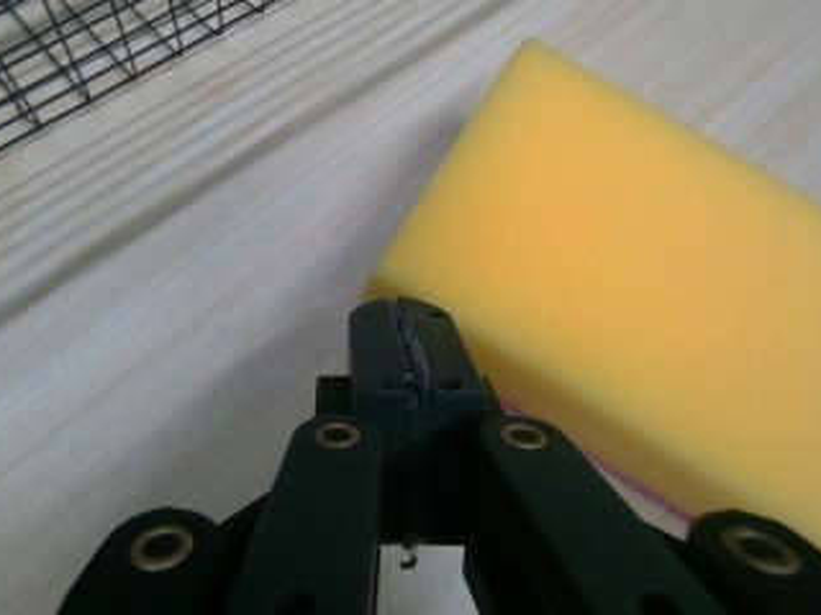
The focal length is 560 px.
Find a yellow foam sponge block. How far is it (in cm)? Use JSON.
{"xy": [696, 360], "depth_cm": 11.1}
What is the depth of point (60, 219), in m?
0.132
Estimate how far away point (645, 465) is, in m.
0.115
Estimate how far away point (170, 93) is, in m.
0.146
